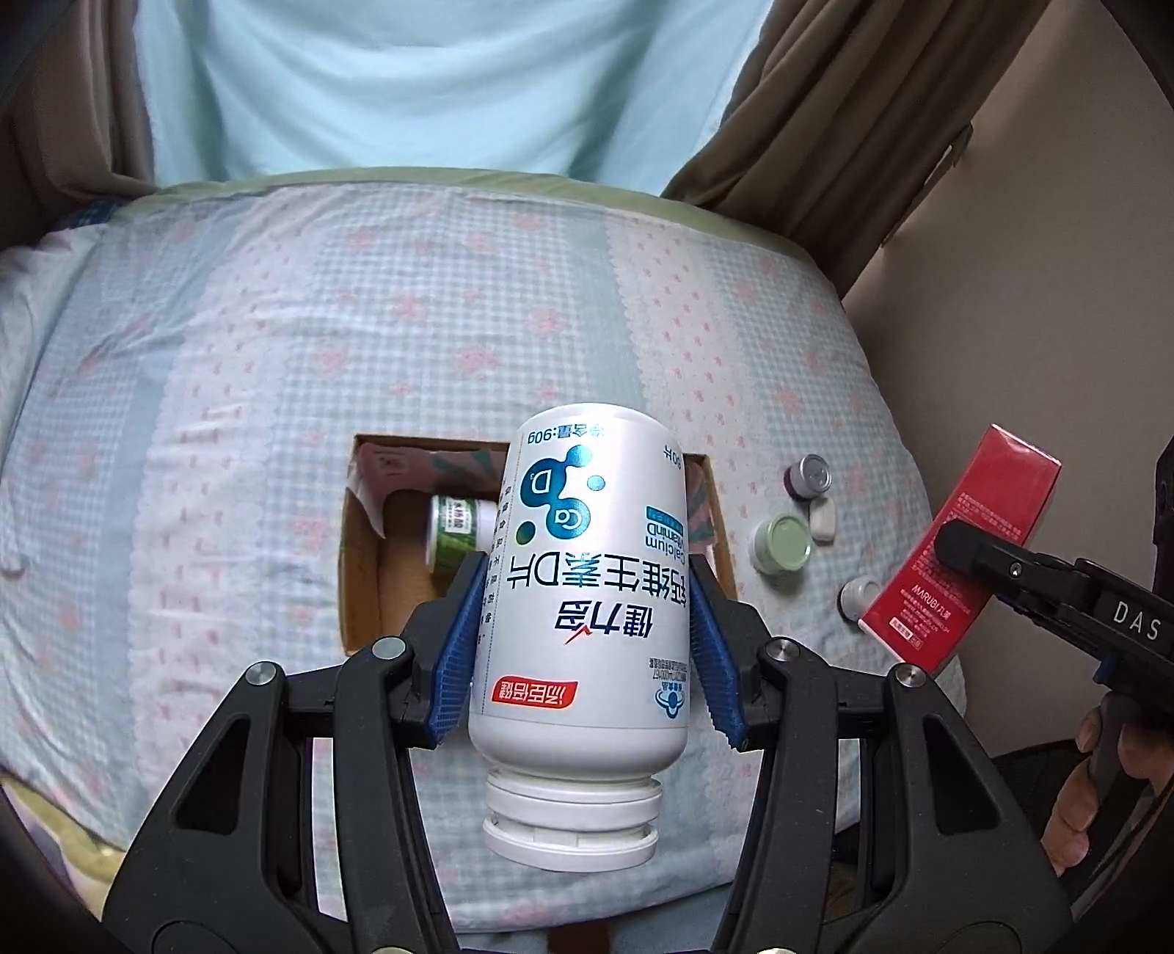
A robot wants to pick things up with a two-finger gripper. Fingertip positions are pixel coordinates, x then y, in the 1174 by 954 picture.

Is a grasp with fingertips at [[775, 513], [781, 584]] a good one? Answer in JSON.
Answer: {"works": true}

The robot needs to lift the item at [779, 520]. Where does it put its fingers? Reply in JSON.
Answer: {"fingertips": [[764, 513], [787, 580]]}

